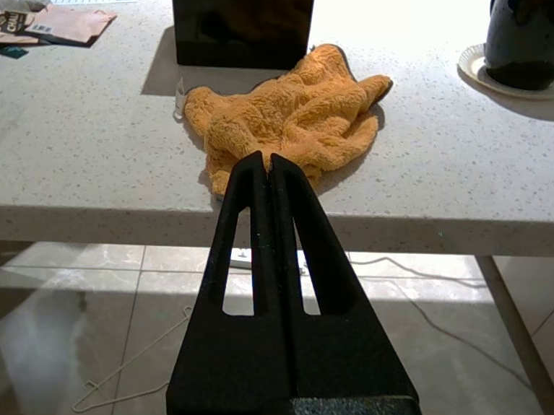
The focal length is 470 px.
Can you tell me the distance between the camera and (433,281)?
4.668ft

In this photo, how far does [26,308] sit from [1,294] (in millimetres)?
97

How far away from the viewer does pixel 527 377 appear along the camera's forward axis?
1243 millimetres

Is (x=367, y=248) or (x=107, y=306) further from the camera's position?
(x=107, y=306)

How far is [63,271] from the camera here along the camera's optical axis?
133.5 cm

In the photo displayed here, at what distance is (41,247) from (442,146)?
130.6 cm

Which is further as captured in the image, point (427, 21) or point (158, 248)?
point (158, 248)

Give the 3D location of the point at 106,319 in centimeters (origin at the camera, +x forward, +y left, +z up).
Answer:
(124.6, 46.6, -30.8)

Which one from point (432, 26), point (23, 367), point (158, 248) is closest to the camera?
point (432, 26)

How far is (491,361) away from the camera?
4.161ft

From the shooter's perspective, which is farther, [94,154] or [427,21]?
[427,21]

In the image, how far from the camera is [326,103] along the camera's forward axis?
15.32 inches

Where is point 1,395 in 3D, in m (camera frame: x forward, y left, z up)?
(1.088, 0.676, -0.466)

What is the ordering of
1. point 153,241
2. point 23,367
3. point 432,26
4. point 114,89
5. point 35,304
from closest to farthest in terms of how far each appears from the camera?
point 153,241 → point 114,89 → point 432,26 → point 23,367 → point 35,304

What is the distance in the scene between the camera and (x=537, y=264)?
127.0cm

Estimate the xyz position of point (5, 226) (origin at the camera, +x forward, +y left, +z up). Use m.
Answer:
(0.338, 0.208, -0.015)

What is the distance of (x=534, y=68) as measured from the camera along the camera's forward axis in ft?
1.550

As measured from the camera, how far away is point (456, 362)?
4.123 ft

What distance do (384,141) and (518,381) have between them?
107.9cm

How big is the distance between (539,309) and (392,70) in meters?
1.010

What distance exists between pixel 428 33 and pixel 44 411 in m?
1.137

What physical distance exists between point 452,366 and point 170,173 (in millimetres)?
1118

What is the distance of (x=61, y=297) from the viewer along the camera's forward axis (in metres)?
1.277
